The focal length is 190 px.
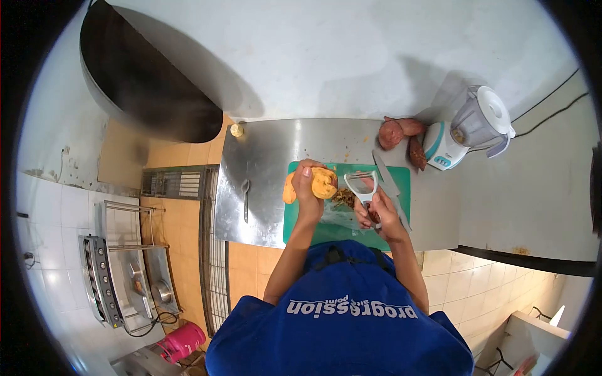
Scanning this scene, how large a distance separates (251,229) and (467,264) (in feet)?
6.058

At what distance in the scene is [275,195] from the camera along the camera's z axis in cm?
71.7

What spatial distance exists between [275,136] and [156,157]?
213.9cm

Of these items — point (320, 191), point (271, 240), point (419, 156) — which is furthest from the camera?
point (271, 240)

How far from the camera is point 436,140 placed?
1.798 ft

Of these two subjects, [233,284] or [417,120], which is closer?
[417,120]

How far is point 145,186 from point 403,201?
2.898 meters

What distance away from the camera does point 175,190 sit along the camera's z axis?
5.873 feet

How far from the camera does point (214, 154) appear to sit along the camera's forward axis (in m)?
1.693

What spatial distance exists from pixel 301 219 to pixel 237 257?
1.373 metres

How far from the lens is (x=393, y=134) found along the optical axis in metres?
0.599

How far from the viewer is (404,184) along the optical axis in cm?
63.6

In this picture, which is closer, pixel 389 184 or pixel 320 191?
pixel 320 191

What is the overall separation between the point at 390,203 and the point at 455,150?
1.296ft

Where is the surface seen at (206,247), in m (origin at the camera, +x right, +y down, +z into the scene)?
(-0.997, 0.547, 1.580)

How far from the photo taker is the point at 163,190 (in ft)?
6.250

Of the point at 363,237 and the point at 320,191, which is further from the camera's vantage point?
the point at 363,237

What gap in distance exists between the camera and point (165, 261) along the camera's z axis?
1.518 metres

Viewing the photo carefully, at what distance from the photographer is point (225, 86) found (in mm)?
509

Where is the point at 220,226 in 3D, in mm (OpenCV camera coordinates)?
(-377, 148, 722)

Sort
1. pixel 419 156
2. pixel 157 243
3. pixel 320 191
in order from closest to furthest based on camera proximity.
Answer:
pixel 320 191
pixel 419 156
pixel 157 243

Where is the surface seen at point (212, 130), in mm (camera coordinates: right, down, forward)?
(-326, -197, 557)

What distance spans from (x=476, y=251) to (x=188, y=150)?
250.4 cm
